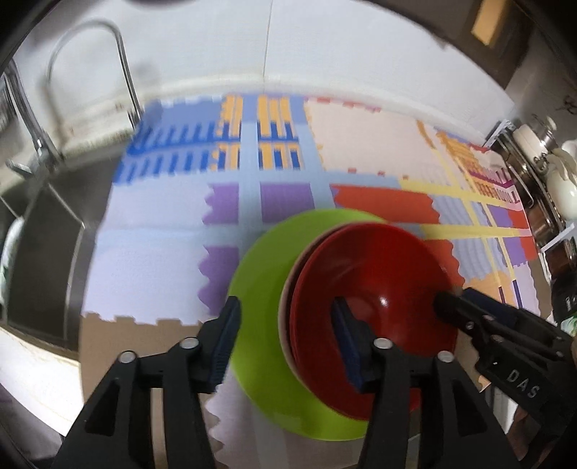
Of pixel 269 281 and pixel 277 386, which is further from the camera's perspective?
pixel 269 281

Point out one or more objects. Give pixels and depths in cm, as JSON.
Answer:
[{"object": "lime-green round plate", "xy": [260, 288], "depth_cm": 17.7}]

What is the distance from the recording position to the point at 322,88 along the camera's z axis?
1.139ft

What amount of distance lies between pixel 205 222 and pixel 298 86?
31.8cm

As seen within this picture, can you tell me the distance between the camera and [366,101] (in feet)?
1.22

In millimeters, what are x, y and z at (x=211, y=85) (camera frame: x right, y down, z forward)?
(-137, -291, 311)

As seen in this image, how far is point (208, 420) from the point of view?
0.14 metres

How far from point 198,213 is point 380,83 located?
0.44 meters

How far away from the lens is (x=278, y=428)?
0.14m

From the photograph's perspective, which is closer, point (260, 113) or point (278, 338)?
point (278, 338)

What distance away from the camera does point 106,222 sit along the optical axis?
0.689ft

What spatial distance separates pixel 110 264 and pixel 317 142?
0.32 metres

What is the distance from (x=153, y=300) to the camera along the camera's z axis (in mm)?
178

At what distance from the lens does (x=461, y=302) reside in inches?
4.03

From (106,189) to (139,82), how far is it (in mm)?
229

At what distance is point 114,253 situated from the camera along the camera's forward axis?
192 mm

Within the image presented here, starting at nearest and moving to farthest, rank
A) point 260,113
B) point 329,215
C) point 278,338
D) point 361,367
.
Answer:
point 361,367 → point 278,338 → point 329,215 → point 260,113

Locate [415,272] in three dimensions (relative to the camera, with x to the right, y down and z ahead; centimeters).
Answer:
(9.4, 2.0, 14.0)
